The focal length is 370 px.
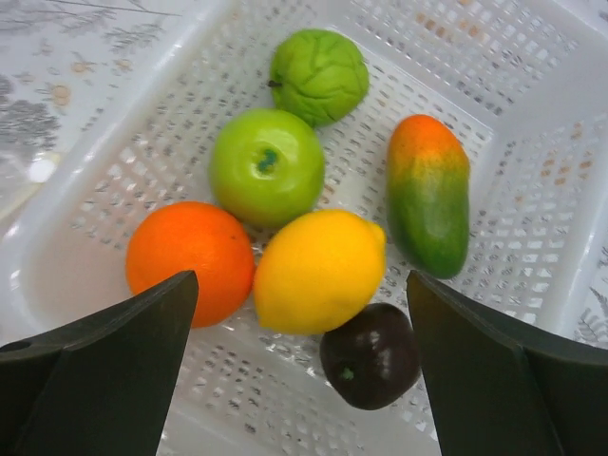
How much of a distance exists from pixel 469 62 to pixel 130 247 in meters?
0.30

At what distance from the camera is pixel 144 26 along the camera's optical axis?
30.1 centimetres

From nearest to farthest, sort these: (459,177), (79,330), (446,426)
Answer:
1. (79,330)
2. (446,426)
3. (459,177)

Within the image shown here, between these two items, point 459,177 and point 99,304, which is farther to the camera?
point 459,177

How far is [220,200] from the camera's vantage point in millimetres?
224

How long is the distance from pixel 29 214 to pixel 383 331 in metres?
0.19

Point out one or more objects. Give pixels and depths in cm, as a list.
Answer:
- green apple (266,166): 21.1 cm
- mango (427,195): 24.5 cm
- dark purple fruit (370,354): 21.4 cm
- bumpy green fruit (318,76): 24.6 cm
- white basket (532,57): 28.3 cm
- lemon (318,272): 19.0 cm

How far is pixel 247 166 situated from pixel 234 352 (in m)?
0.14

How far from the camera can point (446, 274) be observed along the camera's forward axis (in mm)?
257

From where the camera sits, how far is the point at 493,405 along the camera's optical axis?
0.265 feet

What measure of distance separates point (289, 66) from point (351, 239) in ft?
0.43

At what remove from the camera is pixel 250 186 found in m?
0.21

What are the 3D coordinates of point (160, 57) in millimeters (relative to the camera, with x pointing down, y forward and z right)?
(-89, 189, -74)

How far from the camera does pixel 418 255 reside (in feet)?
0.82

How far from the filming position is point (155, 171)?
221 millimetres

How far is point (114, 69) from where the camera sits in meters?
0.29

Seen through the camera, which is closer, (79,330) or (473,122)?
(79,330)

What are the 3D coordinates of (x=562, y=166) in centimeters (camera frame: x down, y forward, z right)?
(-4.7, 26.5, 18.5)
